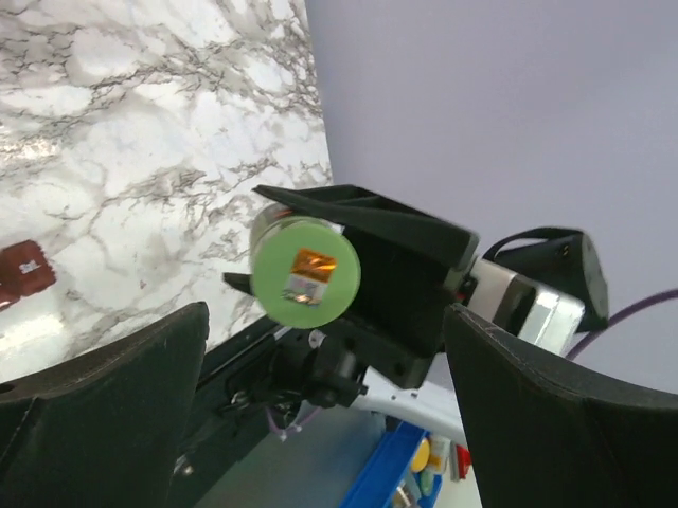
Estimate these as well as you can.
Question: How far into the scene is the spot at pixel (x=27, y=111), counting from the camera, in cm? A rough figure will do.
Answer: 34

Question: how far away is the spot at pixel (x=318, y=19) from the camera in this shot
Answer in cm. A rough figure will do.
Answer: 71

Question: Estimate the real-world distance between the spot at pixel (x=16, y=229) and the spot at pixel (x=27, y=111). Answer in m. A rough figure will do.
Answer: 0.10

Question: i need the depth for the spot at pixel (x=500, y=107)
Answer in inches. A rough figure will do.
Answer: 25

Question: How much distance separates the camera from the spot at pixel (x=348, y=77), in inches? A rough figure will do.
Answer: 28

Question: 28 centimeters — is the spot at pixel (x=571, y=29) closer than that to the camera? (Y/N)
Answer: N

